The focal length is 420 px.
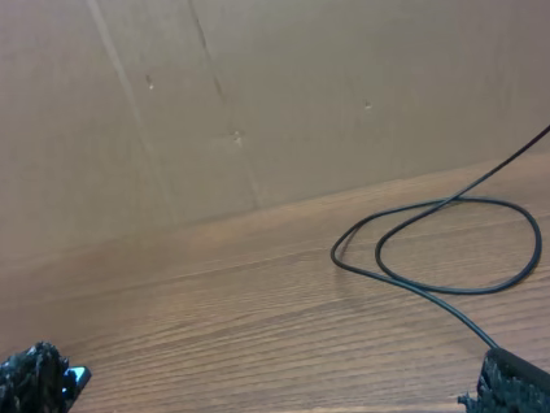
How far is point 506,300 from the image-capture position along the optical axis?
0.34m

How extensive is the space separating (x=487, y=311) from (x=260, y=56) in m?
0.41

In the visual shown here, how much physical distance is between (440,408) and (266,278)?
0.787ft

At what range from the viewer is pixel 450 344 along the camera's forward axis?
0.31 m

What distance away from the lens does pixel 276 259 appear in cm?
50.5

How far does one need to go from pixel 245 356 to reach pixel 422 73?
15.95 inches

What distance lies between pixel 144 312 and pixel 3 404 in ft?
1.44

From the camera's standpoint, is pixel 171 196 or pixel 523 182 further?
pixel 171 196

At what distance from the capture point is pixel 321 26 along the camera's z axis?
1.753ft

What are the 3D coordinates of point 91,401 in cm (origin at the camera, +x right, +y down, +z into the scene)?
(-16.7, 17.8, 37.9)

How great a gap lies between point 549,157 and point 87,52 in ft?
2.07

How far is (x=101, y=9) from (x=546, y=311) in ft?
2.02

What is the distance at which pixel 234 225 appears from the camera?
62.9 cm

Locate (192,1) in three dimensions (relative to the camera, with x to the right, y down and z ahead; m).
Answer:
(-0.107, -0.265, 0.548)

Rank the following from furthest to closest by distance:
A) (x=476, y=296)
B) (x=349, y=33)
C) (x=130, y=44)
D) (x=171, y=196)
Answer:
(x=171, y=196)
(x=130, y=44)
(x=349, y=33)
(x=476, y=296)

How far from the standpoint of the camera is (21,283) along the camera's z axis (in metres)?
0.68

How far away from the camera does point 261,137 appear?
606 millimetres

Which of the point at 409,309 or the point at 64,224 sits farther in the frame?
the point at 64,224

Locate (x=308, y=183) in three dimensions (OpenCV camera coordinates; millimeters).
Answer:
(49, -33, 622)

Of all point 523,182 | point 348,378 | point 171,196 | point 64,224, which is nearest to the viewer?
point 348,378

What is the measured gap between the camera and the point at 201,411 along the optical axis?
1.082 ft

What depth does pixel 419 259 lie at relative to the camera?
417 mm
